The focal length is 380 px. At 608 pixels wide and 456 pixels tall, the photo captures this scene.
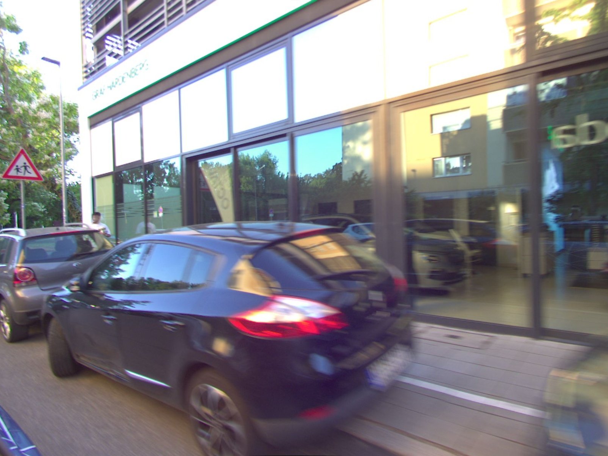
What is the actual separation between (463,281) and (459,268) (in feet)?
0.55

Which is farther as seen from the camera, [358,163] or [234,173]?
[358,163]

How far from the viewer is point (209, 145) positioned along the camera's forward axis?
7.95 metres

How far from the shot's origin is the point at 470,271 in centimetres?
473

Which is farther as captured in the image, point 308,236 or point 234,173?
point 234,173

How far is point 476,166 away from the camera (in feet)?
15.1

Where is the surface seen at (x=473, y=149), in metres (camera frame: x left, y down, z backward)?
(-2.06, -0.92, -4.64)

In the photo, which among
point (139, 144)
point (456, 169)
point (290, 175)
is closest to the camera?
point (456, 169)

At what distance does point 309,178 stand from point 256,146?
8133mm

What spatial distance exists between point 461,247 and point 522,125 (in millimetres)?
1527

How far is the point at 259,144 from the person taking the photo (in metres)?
7.03

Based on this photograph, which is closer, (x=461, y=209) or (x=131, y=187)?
(x=461, y=209)

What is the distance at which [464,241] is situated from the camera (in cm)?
478

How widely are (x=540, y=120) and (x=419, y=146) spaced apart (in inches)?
844

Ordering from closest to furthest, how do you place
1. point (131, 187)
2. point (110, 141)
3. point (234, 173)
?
1. point (234, 173)
2. point (110, 141)
3. point (131, 187)

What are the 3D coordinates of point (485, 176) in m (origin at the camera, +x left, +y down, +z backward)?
(-2.18, -0.60, -4.58)

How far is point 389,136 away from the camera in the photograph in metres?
5.33

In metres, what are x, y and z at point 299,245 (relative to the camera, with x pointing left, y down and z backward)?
(0.03, 0.11, -2.43)

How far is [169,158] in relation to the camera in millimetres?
8946

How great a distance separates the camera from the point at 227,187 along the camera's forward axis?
326 inches

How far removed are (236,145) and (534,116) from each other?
5081 mm

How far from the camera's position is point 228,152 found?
25.7 ft

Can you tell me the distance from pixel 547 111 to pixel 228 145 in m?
5.38
